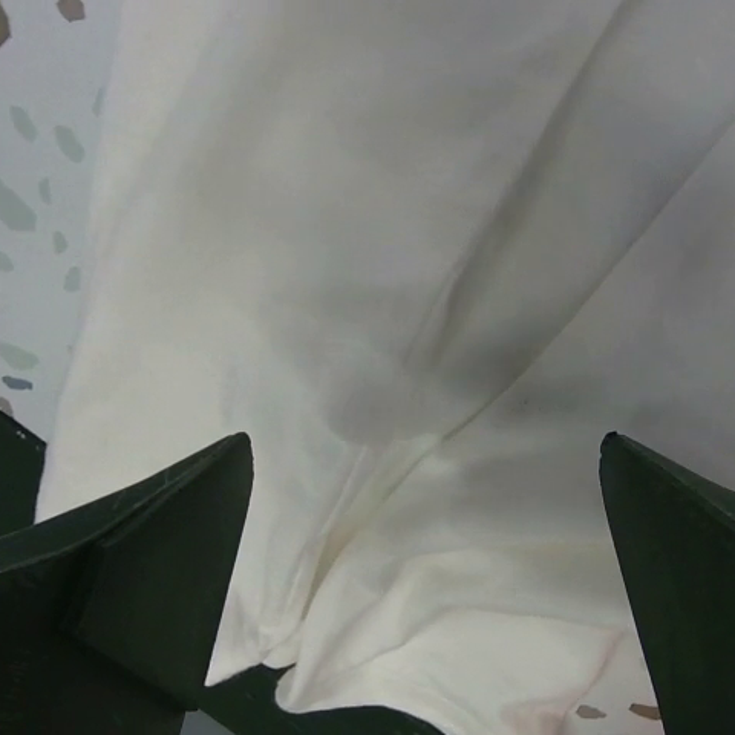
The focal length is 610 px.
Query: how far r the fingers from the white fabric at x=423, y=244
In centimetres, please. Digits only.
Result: 5.2
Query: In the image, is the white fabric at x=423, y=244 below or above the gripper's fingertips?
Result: above
